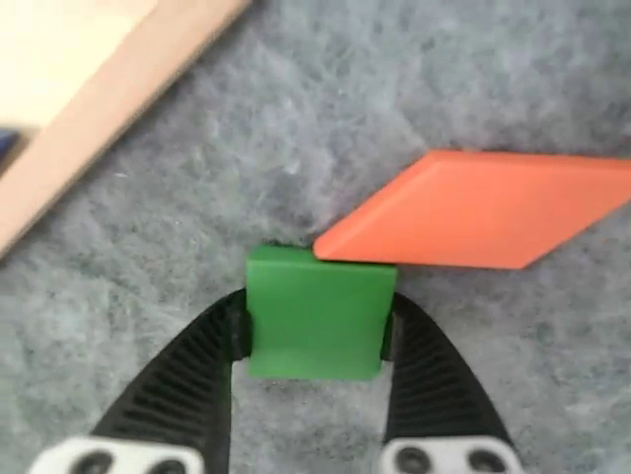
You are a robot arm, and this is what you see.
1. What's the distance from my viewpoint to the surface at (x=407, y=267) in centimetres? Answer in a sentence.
The range from the camera to the surface at (x=407, y=267) is 11.2 centimeters.
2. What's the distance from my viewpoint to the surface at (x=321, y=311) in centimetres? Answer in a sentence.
The range from the camera to the surface at (x=321, y=311) is 10.7 centimeters.
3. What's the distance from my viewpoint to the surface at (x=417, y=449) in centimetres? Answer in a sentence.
The range from the camera to the surface at (x=417, y=449) is 7.6 centimeters.
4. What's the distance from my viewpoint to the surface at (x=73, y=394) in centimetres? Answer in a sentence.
The range from the camera to the surface at (x=73, y=394) is 13.7 centimeters.
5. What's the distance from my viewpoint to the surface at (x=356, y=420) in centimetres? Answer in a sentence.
The range from the camera to the surface at (x=356, y=420) is 13.8 centimeters.
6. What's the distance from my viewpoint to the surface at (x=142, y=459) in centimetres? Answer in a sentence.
The range from the camera to the surface at (x=142, y=459) is 7.3 centimeters.
